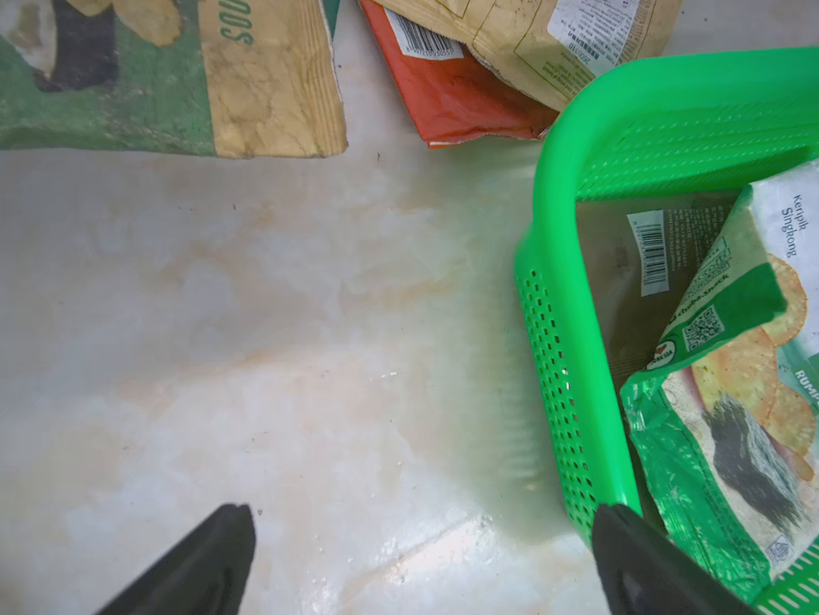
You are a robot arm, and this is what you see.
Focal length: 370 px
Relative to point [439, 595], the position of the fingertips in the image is higher.
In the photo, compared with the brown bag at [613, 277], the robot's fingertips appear lower.
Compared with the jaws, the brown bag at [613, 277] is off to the right.
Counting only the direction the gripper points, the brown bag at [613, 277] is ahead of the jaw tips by 16.2 centimeters.
